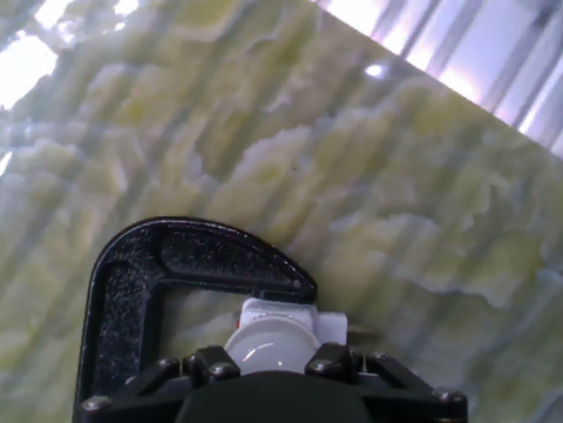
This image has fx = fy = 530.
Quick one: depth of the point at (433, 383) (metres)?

0.325

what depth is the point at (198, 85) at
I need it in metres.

0.329

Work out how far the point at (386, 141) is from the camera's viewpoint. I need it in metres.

0.323

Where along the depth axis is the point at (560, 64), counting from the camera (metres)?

0.318

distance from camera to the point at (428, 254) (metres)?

0.323

